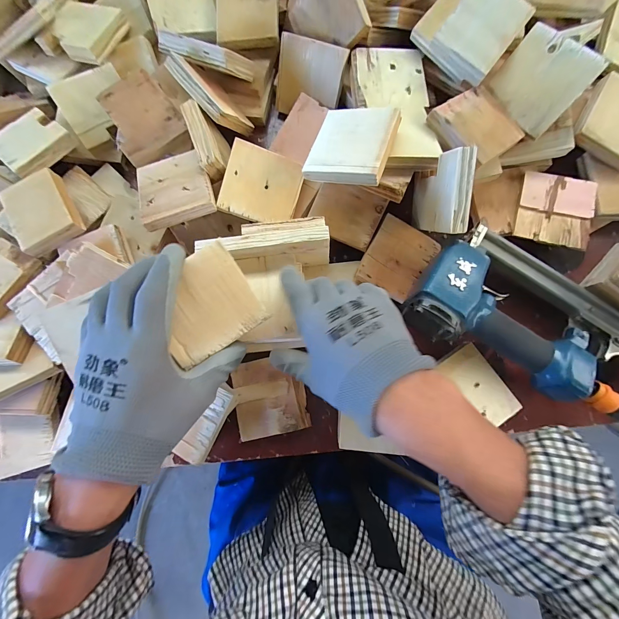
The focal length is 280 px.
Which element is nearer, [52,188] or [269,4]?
[52,188]

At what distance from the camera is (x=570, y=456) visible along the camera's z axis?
192 millimetres

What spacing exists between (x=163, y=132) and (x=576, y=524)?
1.720ft

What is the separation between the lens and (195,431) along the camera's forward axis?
12.47 inches

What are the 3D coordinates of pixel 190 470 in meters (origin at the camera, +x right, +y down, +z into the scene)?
(-0.405, 0.548, 0.969)

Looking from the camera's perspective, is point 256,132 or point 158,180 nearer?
point 158,180

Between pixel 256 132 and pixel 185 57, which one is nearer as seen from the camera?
pixel 185 57

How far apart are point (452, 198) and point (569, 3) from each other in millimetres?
326

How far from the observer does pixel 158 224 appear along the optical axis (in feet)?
1.052

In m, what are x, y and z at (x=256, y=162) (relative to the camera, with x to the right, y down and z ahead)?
(-0.063, -0.175, 0.341)

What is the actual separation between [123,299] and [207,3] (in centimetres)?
46.7

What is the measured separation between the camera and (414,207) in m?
0.372

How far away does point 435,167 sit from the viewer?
1.032ft

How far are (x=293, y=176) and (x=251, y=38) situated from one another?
22.6 cm

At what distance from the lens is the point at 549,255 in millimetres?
368

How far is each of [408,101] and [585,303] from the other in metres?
0.319

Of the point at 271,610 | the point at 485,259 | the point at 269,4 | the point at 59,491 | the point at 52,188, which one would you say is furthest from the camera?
the point at 269,4

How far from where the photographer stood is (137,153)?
0.349m

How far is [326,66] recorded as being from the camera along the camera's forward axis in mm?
367

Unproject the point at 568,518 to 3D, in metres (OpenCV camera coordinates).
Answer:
(0.159, 0.128, 0.174)

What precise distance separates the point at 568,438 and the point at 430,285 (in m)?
0.158

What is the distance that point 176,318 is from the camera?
24.3 centimetres

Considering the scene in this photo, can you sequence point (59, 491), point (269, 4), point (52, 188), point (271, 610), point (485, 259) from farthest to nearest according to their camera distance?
point (269, 4)
point (52, 188)
point (485, 259)
point (271, 610)
point (59, 491)
